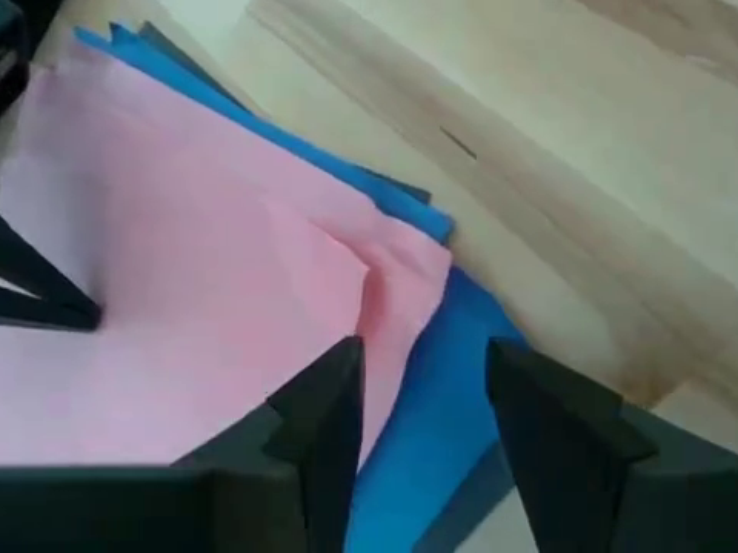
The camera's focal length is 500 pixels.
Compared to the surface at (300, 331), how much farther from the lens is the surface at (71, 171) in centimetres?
7.4 cm
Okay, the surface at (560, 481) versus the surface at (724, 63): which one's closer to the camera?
the surface at (560, 481)
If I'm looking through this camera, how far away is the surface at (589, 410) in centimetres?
6.9 cm
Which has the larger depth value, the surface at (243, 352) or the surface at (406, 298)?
the surface at (243, 352)
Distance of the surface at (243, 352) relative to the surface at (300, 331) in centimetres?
2.2 cm
